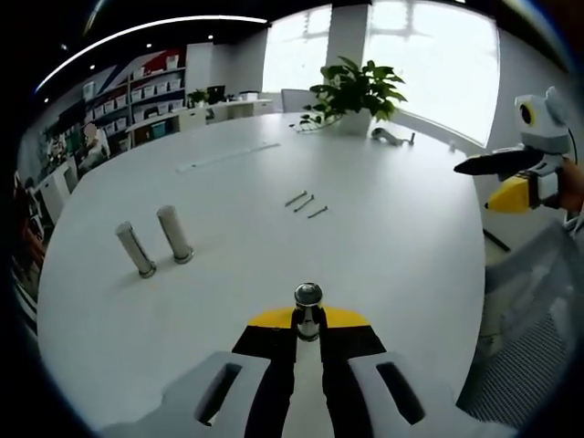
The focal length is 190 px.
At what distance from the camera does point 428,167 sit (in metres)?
0.545

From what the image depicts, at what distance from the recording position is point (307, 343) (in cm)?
13.6

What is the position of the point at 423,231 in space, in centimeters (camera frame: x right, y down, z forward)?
(18.9, 1.3, 26.5)

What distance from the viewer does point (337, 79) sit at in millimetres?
676

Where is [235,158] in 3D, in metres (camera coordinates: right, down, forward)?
(-0.167, -0.156, 0.429)

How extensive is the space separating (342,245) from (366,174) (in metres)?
0.244

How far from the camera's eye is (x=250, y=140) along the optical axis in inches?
21.83

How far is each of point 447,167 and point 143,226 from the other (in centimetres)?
95.5

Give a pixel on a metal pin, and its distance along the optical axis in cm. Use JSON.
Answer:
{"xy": [308, 297], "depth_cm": 9.4}

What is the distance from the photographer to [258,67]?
10.577 feet

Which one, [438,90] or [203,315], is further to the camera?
[438,90]

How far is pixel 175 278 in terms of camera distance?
0.545ft

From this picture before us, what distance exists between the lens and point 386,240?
0.243 meters

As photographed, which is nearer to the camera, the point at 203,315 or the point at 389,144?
the point at 203,315

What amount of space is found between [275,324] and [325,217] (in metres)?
0.200

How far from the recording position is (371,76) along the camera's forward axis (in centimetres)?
61.8

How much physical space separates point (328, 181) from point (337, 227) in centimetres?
13.6

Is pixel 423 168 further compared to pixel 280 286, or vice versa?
pixel 423 168
